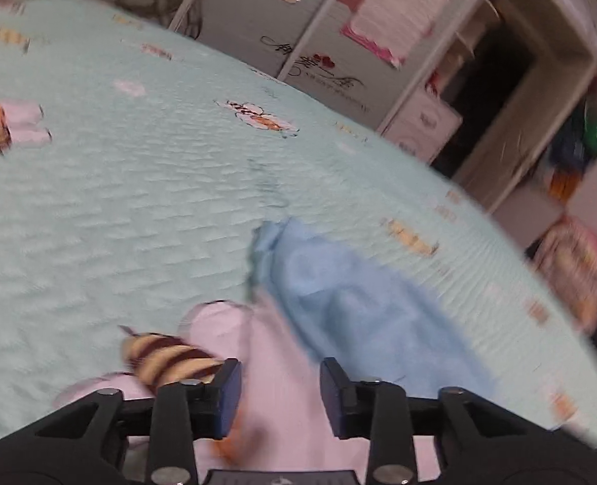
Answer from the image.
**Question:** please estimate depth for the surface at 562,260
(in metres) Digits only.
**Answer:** 1.42

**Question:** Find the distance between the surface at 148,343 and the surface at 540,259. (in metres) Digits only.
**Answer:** 1.81

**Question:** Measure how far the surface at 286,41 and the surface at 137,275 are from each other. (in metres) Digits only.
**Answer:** 1.96

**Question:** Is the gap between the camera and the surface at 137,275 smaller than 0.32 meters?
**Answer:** yes

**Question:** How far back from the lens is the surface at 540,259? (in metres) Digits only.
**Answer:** 1.51

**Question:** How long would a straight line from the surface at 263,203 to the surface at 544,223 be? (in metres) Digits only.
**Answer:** 2.53

